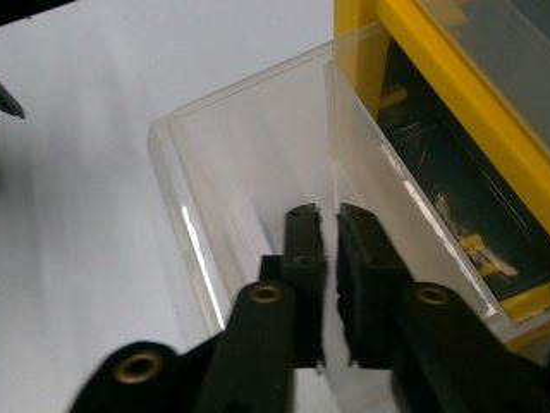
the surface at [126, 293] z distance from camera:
225 mm.
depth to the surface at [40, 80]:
311 mm.
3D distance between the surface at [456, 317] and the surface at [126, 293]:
204 mm.
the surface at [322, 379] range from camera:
190 mm.
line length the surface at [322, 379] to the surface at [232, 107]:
140 mm.
